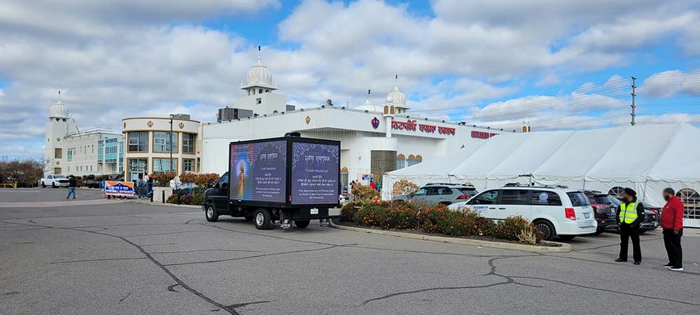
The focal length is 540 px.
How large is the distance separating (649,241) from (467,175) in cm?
1227

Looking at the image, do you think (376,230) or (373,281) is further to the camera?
(376,230)

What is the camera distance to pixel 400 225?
53.8ft

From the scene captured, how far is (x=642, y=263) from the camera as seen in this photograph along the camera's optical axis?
36.9 feet

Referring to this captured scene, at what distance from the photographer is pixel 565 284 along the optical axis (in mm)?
8578

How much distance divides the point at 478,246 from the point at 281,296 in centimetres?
735

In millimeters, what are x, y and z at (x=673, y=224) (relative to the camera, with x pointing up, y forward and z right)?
(-1271, 10312, 6157)

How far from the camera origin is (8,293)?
7.51 m

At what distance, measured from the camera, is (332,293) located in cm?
759

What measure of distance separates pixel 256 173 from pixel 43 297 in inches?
399

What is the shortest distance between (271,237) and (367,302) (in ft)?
26.4

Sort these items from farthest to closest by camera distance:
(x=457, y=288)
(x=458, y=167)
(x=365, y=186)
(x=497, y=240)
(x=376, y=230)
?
(x=458, y=167), (x=365, y=186), (x=376, y=230), (x=497, y=240), (x=457, y=288)

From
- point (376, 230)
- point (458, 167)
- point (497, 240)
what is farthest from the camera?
point (458, 167)

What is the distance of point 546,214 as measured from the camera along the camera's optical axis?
1459cm

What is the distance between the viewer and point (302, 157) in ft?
53.9

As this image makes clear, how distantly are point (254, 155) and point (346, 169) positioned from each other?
102ft

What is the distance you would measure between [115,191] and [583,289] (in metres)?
35.8

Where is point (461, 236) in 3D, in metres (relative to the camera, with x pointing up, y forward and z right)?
(-2.11, 14.51, 2.99)

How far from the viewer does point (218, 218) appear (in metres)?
21.5

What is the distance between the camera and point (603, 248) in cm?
1382

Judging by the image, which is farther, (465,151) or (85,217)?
(465,151)

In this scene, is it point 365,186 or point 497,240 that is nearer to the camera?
point 497,240

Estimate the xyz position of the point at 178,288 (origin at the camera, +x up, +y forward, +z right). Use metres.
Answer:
(-1.90, 7.84, -2.47)
